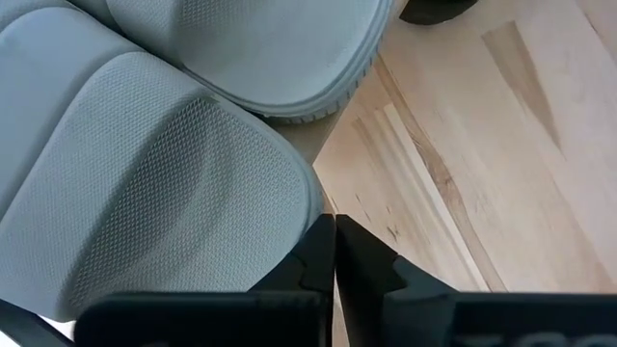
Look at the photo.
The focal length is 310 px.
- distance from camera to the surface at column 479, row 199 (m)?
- 0.265 metres
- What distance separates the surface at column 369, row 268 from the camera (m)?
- 0.067 metres
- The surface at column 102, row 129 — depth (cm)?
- 9.0 centimetres
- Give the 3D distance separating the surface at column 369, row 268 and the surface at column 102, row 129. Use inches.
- 3.3 inches
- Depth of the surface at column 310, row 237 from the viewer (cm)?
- 8.3 centimetres
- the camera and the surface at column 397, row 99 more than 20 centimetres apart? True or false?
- true
